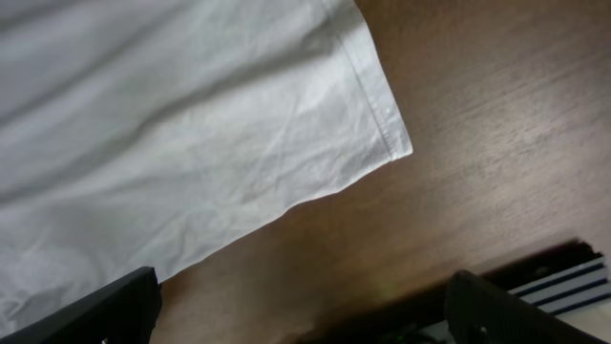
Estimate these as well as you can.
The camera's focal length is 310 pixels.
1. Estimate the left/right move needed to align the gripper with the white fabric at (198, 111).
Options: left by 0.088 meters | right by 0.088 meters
left by 0.088 meters
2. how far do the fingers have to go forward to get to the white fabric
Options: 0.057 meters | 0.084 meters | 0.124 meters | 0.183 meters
0.183 meters
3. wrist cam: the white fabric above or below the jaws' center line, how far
up by 0.009 meters
